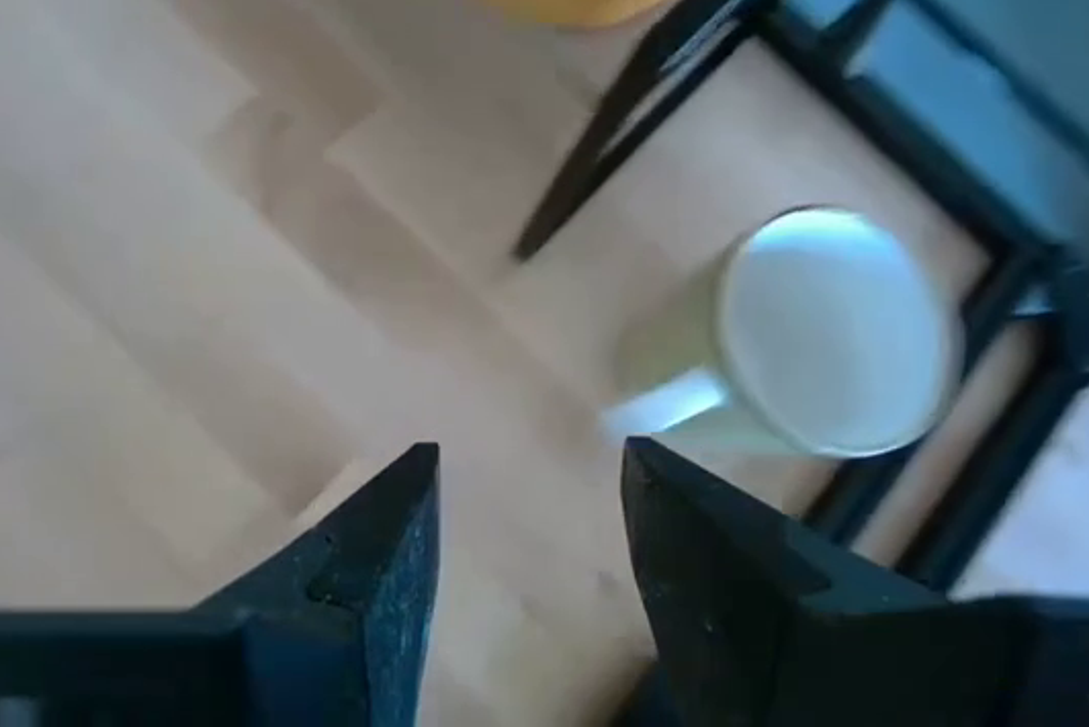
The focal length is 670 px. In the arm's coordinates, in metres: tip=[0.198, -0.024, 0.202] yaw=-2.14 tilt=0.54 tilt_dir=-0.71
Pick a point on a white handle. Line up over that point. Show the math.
White handle: pixel (649, 412)
Going straight down, the gripper lands at: (455, 480)
Error right in the picture: about 0.067 m
Error up in the picture: about 0.025 m
Picture right, in the arm's axes = (cos(yaw), sin(yaw)) = (cos(-2.14), sin(-2.14)) = (-0.539, -0.842)
Picture up, in the arm's axes = (-sin(yaw), cos(yaw)) = (0.842, -0.539)
Move = error right * picture right + error up * picture up = 0.067 * (-0.539, -0.842) + 0.025 * (0.842, -0.539) = (-0.015, -0.070) m
New position = tip + move = (0.198, -0.024) + (-0.015, -0.070) = (0.183, -0.094) m
Length of the move = sqrt((-0.015)^2 + (-0.070)^2) = 0.072 m
Already lined up (within 0.02 m)? 0.072 >= 0.02, so no
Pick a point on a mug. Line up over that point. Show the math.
Mug: pixel (791, 359)
Going straight down, the gripper lands at: (455, 480)
Error right in the picture: about 0.111 m
Error up in the picture: about 0.041 m
Picture right, in the arm's axes = (cos(yaw), sin(yaw)) = (cos(-2.14), sin(-2.14)) = (-0.539, -0.842)
Picture up, in the arm's axes = (-sin(yaw), cos(yaw)) = (0.842, -0.539)
Move = error right * picture right + error up * picture up = 0.111 * (-0.539, -0.842) + 0.041 * (0.842, -0.539) = (-0.025, -0.116) m
New position = tip + move = (0.198, -0.024) + (-0.025, -0.116) = (0.173, -0.140) m
Length of the move = sqrt((-0.025)^2 + (-0.116)^2) = 0.119 m
Already lined up (within 0.02 m)? 0.119 >= 0.02, so no
